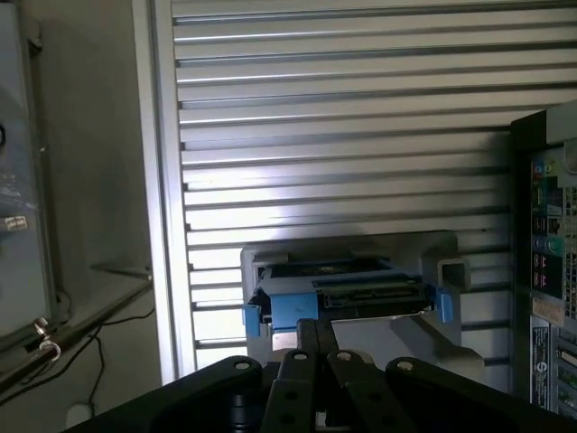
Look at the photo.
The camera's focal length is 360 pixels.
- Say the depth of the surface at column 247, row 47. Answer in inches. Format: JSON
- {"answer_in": 13.6}
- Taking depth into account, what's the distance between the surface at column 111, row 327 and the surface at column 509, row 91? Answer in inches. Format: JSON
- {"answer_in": 50.6}
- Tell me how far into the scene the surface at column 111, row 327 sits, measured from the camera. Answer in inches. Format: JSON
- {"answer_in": 47.2}
